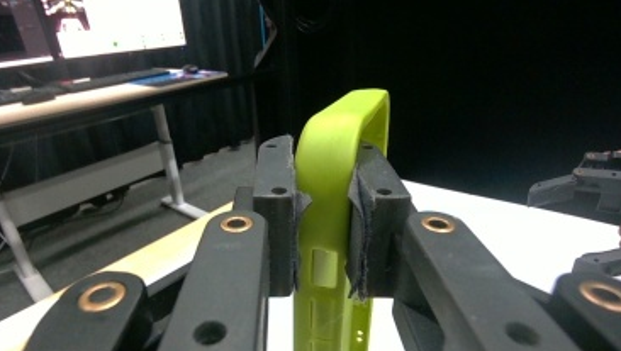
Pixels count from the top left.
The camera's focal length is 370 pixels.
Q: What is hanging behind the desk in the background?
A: dark curtains
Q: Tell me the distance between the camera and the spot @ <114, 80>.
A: 1.46 meters
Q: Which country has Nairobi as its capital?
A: Nairobi is the capital of Kenya.
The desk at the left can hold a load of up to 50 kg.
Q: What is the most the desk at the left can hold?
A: 50 kg
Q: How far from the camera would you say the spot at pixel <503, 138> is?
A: 1.10 meters
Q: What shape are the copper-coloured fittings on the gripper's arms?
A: They are round rings with a hole in the middle.
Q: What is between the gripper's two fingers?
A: a yellow-green plastic object
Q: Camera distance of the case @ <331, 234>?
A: 0.10 meters
